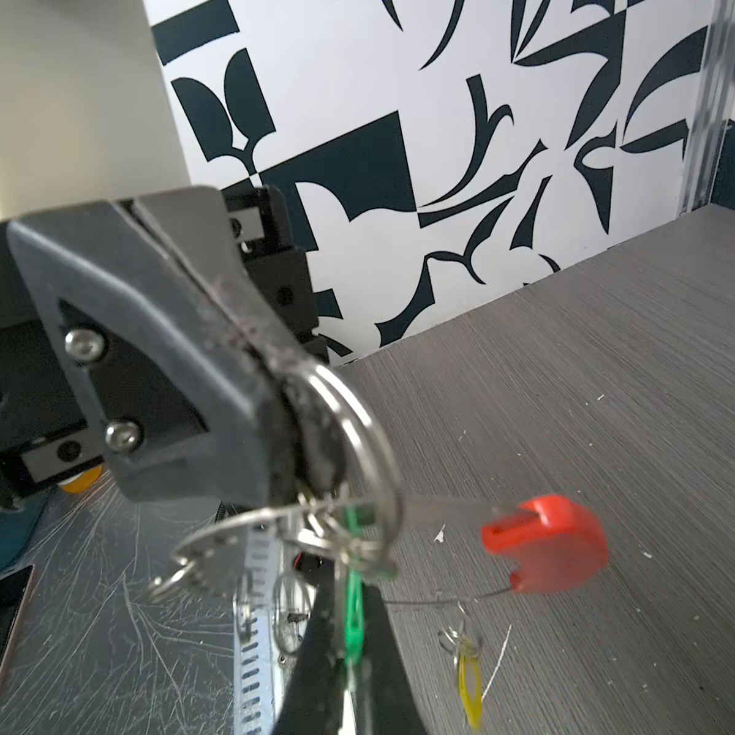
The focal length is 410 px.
Should the photographer's focus distance for the green key located at (355,611) be set farther or nearer compared with that for the yellow key located at (468,677)?
nearer
Is the green key located at (355,611)'s pixel column index in the image higher than the yellow key located at (468,677)'s?
no
Looking through the camera, which side of the green key located at (355,611) does the yellow key located at (468,677) not sit on, right or left?
left
